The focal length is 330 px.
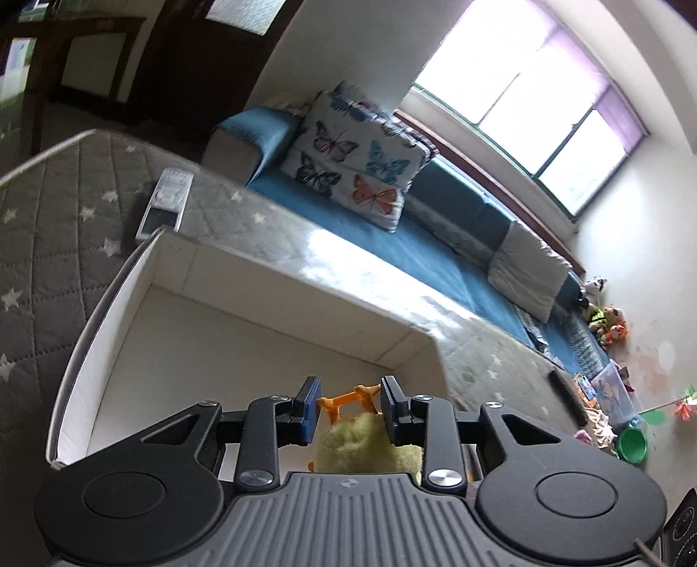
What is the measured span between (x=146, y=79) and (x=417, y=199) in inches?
76.77

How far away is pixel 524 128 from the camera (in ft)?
6.877

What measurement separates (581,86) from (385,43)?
6.184 ft

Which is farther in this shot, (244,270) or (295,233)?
(295,233)

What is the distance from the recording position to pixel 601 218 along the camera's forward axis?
7.274 feet

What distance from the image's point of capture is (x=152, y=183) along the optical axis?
13.75 inches

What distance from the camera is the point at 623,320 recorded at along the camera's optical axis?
5.766 feet

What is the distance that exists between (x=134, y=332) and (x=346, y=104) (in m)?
1.438

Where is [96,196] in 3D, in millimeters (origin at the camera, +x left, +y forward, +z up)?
(304, 282, 132)

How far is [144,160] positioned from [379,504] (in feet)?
1.686

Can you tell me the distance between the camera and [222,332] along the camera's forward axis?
0.266 meters

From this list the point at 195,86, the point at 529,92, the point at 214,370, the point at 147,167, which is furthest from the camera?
the point at 529,92

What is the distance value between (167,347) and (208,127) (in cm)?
199.7

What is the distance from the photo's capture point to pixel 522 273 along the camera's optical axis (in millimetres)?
1841

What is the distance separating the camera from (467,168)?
1.958 meters

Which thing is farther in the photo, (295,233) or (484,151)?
(484,151)

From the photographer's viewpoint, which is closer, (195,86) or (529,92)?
(195,86)

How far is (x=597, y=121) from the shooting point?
6.177 feet

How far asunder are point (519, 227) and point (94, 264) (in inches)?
81.08

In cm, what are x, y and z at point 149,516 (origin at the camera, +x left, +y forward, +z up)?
(3.7, 4.1, -3.8)

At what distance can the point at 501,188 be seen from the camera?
203.2cm

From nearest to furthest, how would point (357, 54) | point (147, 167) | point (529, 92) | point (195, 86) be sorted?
point (147, 167) → point (357, 54) → point (195, 86) → point (529, 92)

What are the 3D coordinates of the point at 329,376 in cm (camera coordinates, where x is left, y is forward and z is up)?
(2.1, 30.4, -6.6)
